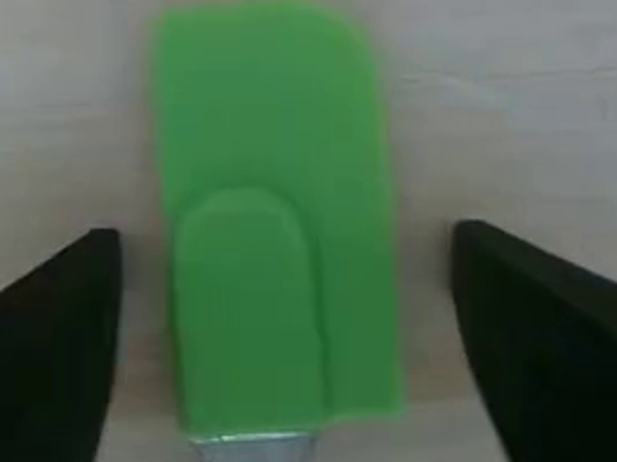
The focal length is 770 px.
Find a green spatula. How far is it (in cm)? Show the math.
Pixel: (267, 109)
Opposite edges: (173, 274), (391, 256)
Apparent size = √((391 − 173)² + (274 − 256)²) = 219 px
True size ≈ 2.9 cm
Distance = focal length × true size / apparent size = 770 × 2.9 / 219 = 10.2 cm
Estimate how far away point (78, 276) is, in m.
0.087
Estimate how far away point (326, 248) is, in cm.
10.1
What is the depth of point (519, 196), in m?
0.105
